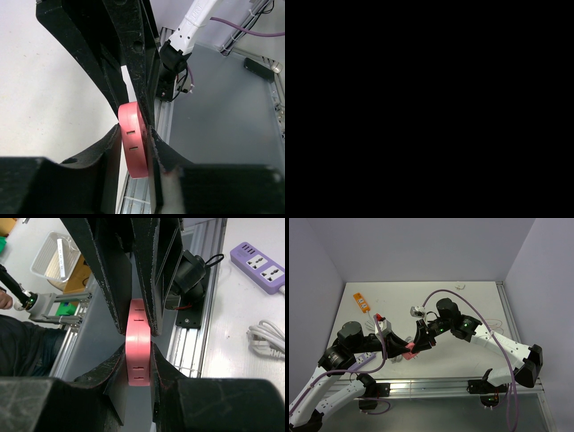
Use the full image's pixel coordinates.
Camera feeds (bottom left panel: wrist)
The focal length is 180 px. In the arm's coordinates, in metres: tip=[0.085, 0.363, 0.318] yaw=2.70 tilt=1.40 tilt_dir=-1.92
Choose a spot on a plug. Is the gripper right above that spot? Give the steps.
Plug: at (139, 347)
Going straight down, the gripper lands at: (139, 346)
Error right in the picture ≈ 0.016 m
Error up in the picture ≈ -0.013 m
Picture right, in the arm's axes = (cos(yaw), sin(yaw)) = (cos(2.70), sin(2.70)) = (-0.904, 0.427)
Picture up, in the arm's axes = (-sin(yaw), cos(yaw)) = (-0.427, -0.904)
Move = error right · picture right + error up · picture up = 0.016 · (-0.904, 0.427) + (-0.013) · (-0.427, -0.904) = (-0.009, 0.019) m
New position = tip + move = (0.085, 0.363) + (-0.009, 0.019) = (0.076, 0.382) m
Length of the move = √((-0.009)² + 0.019²) = 0.021 m
Lined up (within 0.02 m)? 0.021 ≥ 0.02, so no
